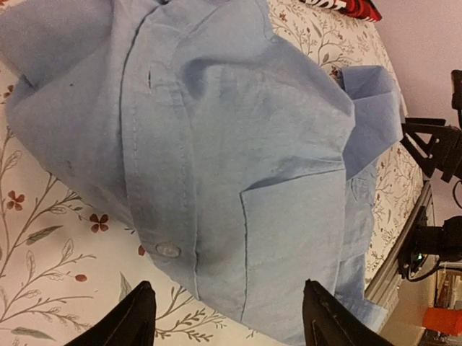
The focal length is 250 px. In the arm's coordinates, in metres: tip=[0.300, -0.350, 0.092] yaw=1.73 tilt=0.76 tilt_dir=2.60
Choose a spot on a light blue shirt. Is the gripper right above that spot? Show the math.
Light blue shirt: at (186, 120)
Spot straight below the gripper: (196, 273)
Offset right in the picture ~ -0.015 m
Offset up in the picture ~ 0.073 m
Picture right, in the arm's axes = (cos(yaw), sin(yaw)) = (cos(1.73), sin(1.73)) = (-0.159, 0.987)
Picture up, in the arm's axes = (-sin(yaw), cos(yaw)) = (-0.987, -0.159)
Move = offset right * picture right + offset up * picture up = -0.015 * (-0.159, 0.987) + 0.073 * (-0.987, -0.159) = (-0.070, -0.026) m
New position = tip + move = (0.300, -0.350) + (-0.070, -0.026) = (0.230, -0.376) m
Length of the move = sqrt((-0.070)**2 + (-0.026)**2) = 0.075 m
Lined up (within 0.02 m)? 0.075 >= 0.02, so no
